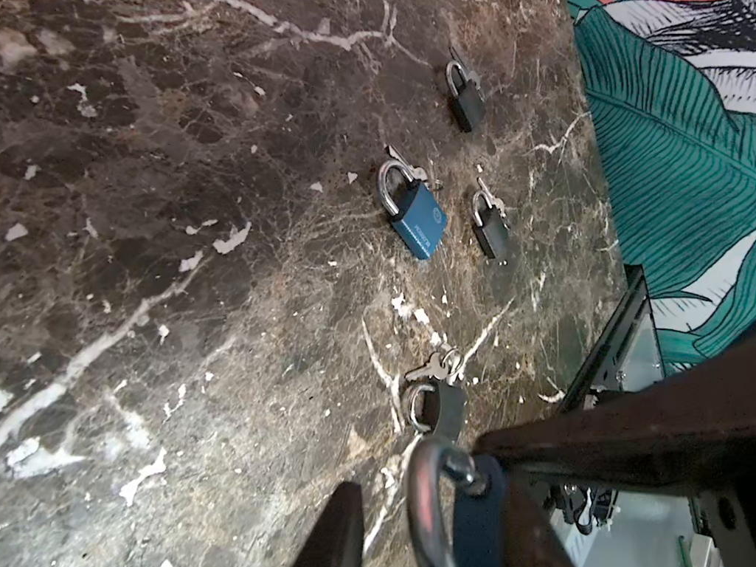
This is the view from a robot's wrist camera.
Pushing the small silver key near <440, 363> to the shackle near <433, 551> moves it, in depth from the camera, closer
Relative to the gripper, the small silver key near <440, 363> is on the right.
